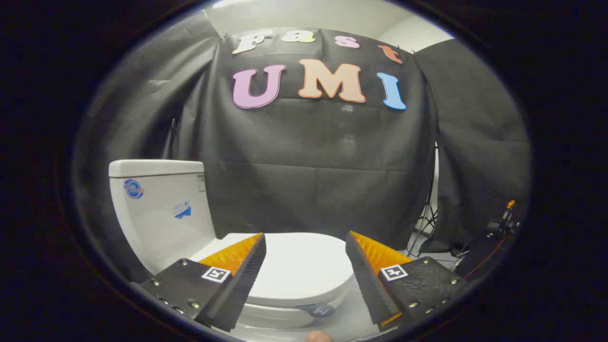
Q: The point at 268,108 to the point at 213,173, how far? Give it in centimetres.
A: ~49.9 centimeters
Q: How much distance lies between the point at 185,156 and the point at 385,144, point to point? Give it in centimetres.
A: The distance is about 106.8 centimeters.
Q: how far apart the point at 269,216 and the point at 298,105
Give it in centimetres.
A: Approximately 68.7 centimeters.
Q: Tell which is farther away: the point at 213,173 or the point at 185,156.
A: The point at 213,173 is the more distant one.
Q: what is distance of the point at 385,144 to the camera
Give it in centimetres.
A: Estimated at 74.5 centimeters.
